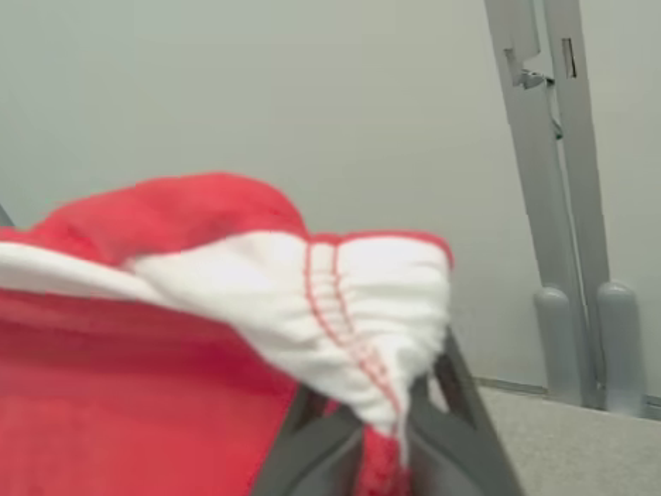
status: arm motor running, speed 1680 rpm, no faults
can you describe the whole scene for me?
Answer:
a piece of red fabric with a white stitched band is bunched up close to the camera, with dark gripper fingers at the bottom holding it. behind it are pale grey panels with a metal edge and latch on the right. a bit of light grey surface shows at the lower right.
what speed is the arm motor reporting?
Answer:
the arm motor is reporting 1680 rpm.
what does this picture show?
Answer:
a gripper holding up some red and white cloth in front of plain pale grey panels.
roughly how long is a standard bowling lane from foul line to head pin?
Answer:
about 60 feet, or 18 metres
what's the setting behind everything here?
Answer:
pale grey panels with metal edges
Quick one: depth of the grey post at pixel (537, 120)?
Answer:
About 0.635 meters.
